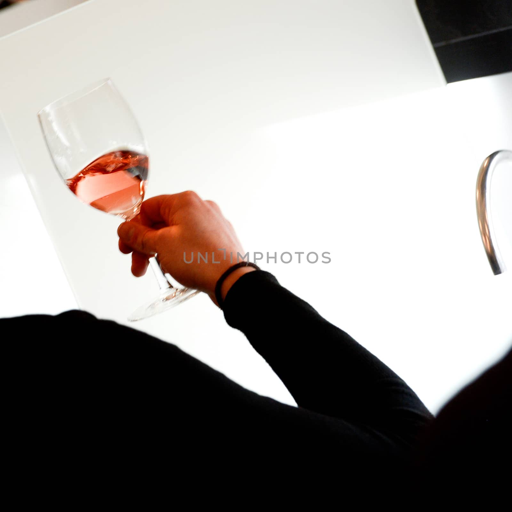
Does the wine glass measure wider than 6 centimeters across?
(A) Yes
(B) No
(A) Yes
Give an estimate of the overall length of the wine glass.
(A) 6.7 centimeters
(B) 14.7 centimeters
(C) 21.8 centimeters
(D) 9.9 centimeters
(C) 21.8 centimeters
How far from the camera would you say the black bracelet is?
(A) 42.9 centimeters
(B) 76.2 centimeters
(B) 76.2 centimeters
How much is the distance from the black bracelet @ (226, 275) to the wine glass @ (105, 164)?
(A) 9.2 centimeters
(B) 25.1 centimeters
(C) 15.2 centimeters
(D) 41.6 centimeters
(C) 15.2 centimeters
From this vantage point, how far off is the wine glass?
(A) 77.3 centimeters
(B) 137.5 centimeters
(A) 77.3 centimeters
